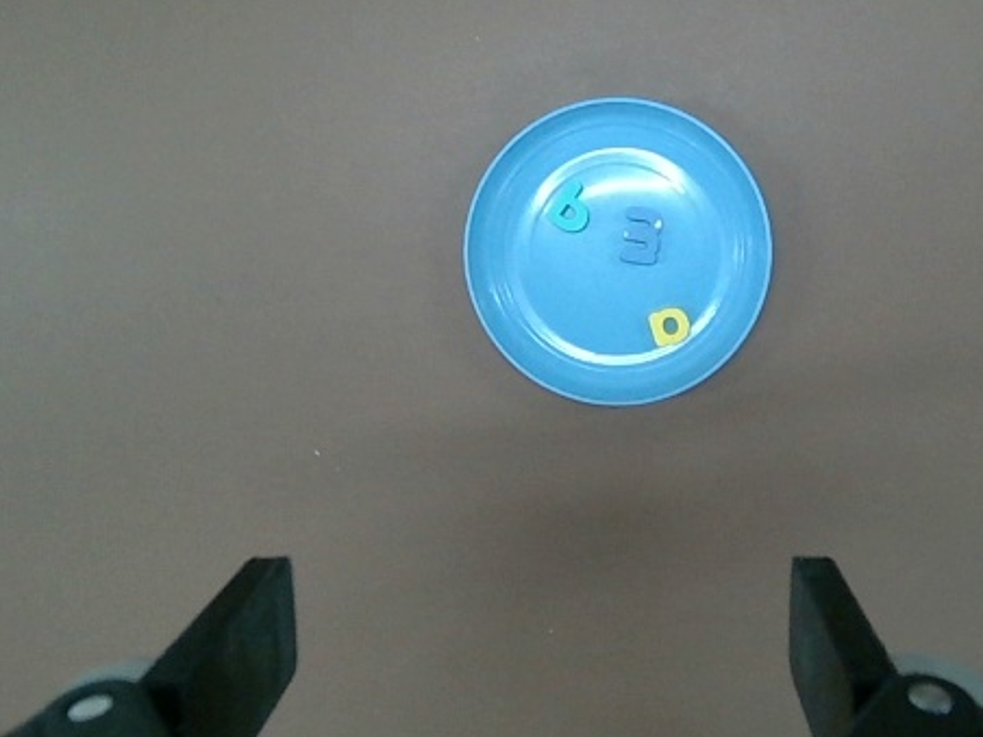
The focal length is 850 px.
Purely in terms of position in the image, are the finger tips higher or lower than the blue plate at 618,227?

lower

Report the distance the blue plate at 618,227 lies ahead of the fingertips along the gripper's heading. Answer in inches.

approx. 15.7 in

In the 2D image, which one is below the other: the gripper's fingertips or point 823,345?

the gripper's fingertips

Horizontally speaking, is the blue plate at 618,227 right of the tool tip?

yes

